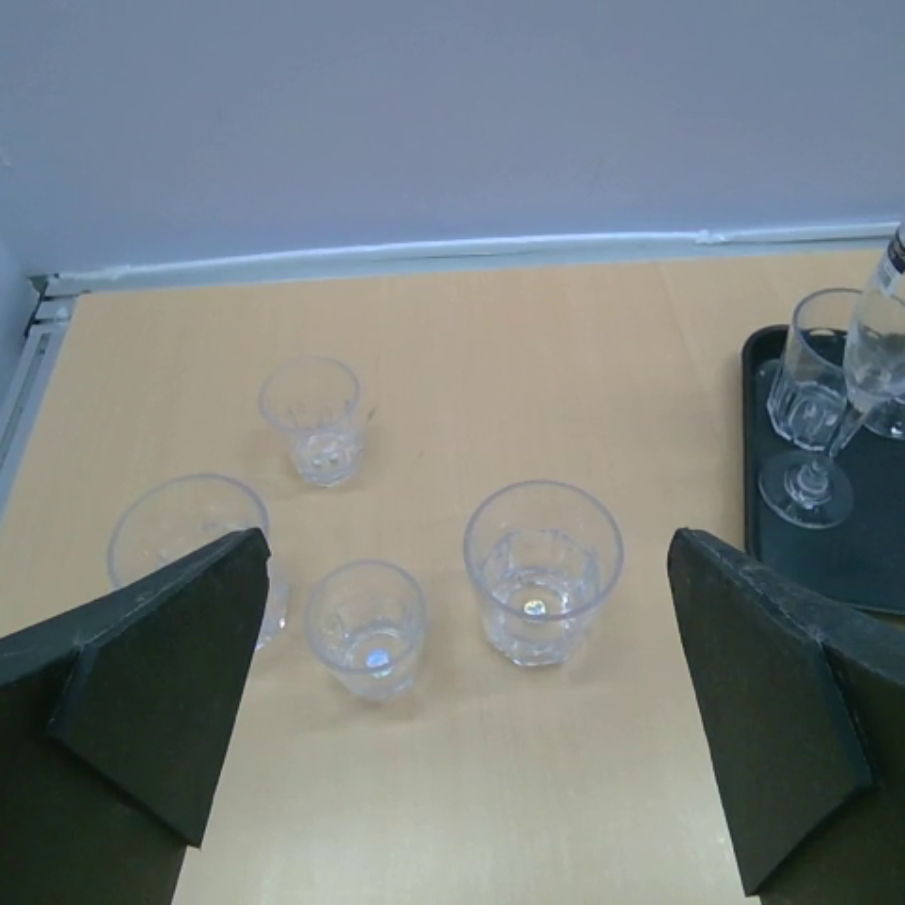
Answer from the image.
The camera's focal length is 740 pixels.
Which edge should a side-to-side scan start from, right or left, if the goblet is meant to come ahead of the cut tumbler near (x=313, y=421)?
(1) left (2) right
(2)
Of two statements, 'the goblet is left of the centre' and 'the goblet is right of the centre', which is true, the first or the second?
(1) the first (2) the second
(2)
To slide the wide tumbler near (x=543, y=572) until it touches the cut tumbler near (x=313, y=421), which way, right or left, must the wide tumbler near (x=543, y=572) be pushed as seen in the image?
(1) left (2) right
(1)
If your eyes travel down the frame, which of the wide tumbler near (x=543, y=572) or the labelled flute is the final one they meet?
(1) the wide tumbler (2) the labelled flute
(1)
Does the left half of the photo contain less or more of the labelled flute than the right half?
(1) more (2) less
(2)
